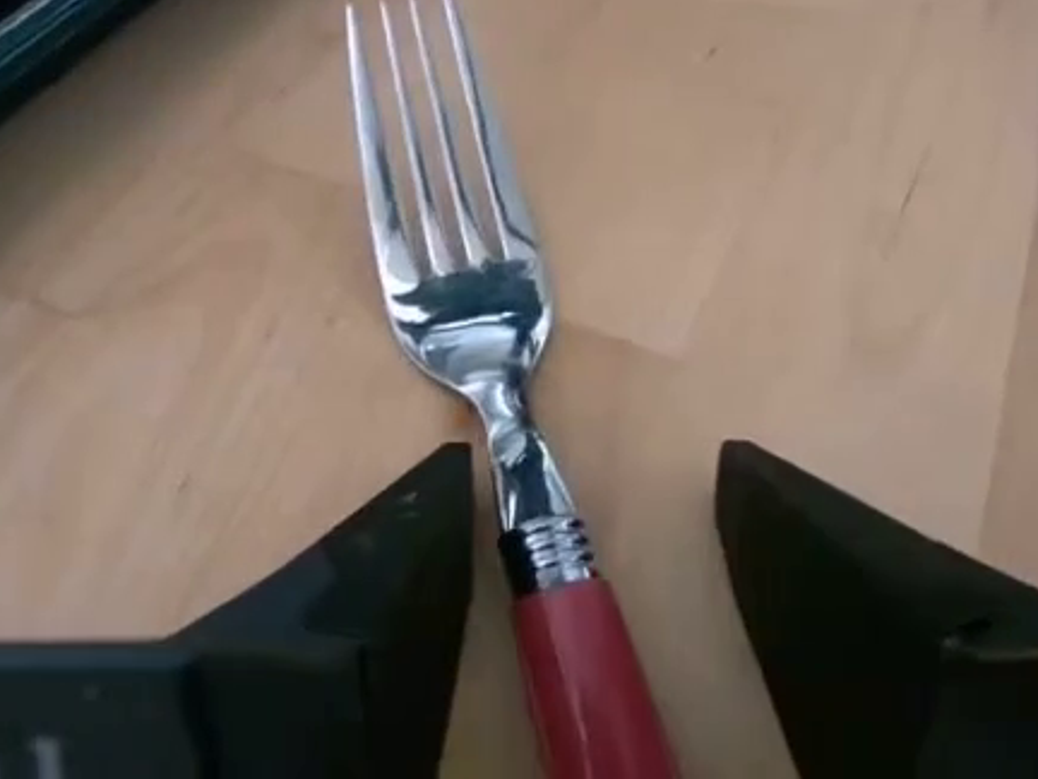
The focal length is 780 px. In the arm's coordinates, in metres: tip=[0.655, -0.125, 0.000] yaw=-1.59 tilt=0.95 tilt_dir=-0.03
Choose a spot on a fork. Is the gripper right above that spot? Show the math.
Fork: at (472, 311)
Going straight down, the gripper lands at: (595, 493)
Gap right in the picture ≈ -0.018 m
Gap up in the picture ≈ 0.026 m
Picture right, in the arm's axes = (cos(yaw), sin(yaw)) = (cos(-1.59), sin(-1.59)) = (-0.019, -1.000)
Picture up, in the arm's axes = (-sin(yaw), cos(yaw)) = (1.000, -0.019)
Move = gap right · picture right + gap up · picture up = -0.018 · (-0.019, -1.000) + 0.026 · (1.000, -0.019) = (0.026, 0.018) m
New position = tip + move = (0.655, -0.125) + (0.026, 0.018) = (0.681, -0.107) m
Distance to move = √(0.026² + 0.018²) = 0.032 m
Lined up (within 0.02 m)? 0.032 ≥ 0.02, so no
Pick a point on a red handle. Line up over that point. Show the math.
Red handle: at (589, 659)
Going straight down, the gripper lands at: (595, 493)
Gap right in the picture ≈ -0.003 m
Gap up in the picture ≈ -0.025 m
Picture right, in the arm's axes = (cos(yaw), sin(yaw)) = (cos(-1.59), sin(-1.59)) = (-0.019, -1.000)
Picture up, in the arm's axes = (-sin(yaw), cos(yaw)) = (1.000, -0.019)
Move = gap right · picture right + gap up · picture up = -0.003 · (-0.019, -1.000) + (-0.025) · (1.000, -0.019) = (-0.025, 0.003) m
New position = tip + move = (0.655, -0.125) + (-0.025, 0.003) = (0.630, -0.122) m
Distance to move = √((-0.025)² + 0.003²) = 0.025 m
Lined up to begin with (within 0.02 m)? 0.025 ≥ 0.02, so no
